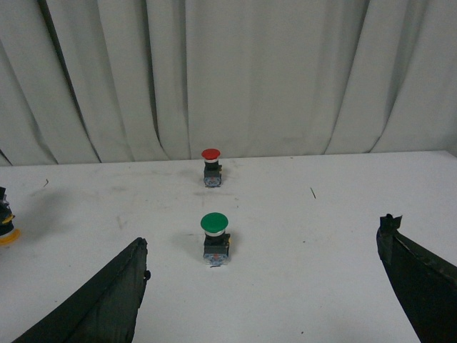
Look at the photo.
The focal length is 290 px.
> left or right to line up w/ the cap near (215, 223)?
I'm going with left.
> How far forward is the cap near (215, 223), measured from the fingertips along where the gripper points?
I'd say 23.4 cm.
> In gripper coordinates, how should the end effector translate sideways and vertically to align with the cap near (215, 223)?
You'd move 2.8 cm to the left and 18.7 cm down.
